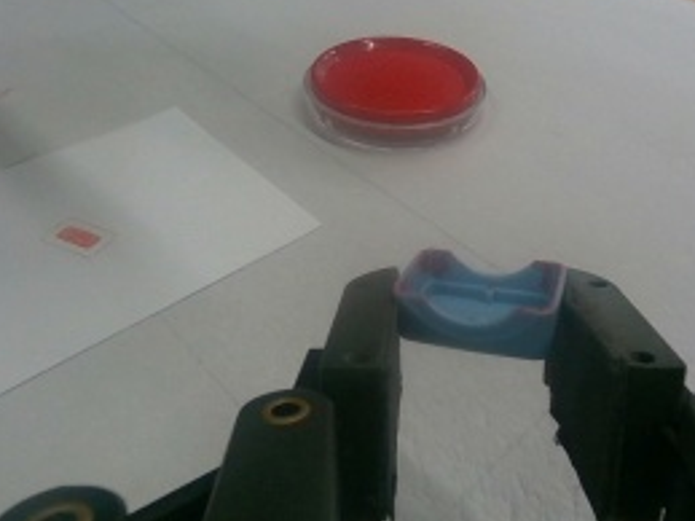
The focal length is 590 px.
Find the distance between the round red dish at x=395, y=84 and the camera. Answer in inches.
approx. 10 in
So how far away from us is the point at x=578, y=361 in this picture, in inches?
approx. 3 in
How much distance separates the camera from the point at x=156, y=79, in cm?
approx. 29 cm
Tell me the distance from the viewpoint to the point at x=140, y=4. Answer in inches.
approx. 14 in
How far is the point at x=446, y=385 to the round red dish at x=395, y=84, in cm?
approx. 15 cm
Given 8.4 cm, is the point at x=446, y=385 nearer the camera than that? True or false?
false
